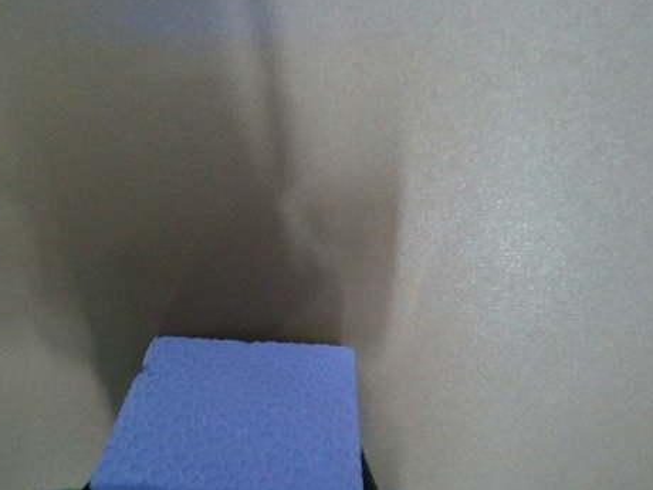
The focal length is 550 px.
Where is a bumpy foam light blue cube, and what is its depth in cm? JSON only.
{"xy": [226, 483], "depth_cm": 11.0}
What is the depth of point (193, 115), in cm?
14.3
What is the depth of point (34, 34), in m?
0.139
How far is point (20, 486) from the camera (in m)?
0.204
